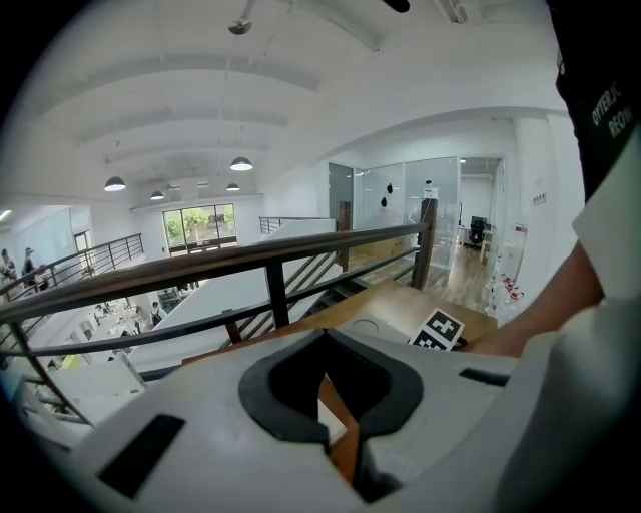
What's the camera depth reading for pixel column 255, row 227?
Approx. 6.93 m.
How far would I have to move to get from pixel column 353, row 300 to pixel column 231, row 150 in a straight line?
Approx. 6.13 m.
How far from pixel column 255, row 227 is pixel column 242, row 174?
Approx. 2.52 m.
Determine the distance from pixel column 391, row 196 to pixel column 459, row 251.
Approx. 3.41 m.
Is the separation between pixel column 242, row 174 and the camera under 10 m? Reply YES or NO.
YES.
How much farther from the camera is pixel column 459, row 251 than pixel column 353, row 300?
Approx. 3.71 m.
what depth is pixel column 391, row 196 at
Approx. 3.85 m.
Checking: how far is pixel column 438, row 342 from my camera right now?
Approx. 0.19 m.
